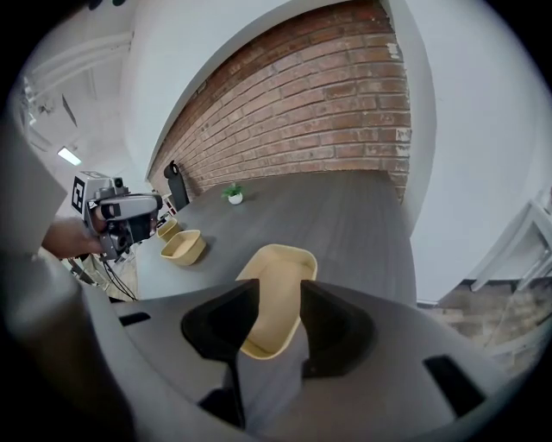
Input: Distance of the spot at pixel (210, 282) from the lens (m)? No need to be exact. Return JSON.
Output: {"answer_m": 0.26}
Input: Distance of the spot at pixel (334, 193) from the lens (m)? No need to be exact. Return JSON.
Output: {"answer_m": 0.40}
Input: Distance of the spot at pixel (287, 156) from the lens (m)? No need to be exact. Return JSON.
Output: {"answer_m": 0.62}
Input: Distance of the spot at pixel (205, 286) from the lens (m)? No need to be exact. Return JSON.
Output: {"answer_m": 0.26}
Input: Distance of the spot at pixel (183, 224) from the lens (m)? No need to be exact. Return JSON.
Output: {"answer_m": 0.60}
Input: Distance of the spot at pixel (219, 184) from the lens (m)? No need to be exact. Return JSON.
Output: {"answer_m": 1.01}
